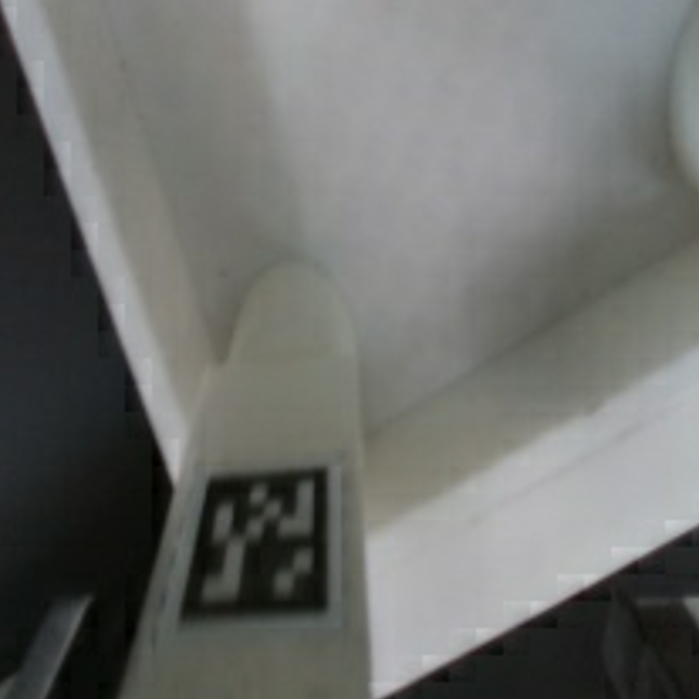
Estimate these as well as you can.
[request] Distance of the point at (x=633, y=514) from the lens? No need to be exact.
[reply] 5 inches
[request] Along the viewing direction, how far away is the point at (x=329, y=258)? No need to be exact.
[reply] 5 inches
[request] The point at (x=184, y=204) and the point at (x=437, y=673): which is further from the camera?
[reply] the point at (x=437, y=673)
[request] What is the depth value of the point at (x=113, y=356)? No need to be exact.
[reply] 6 inches
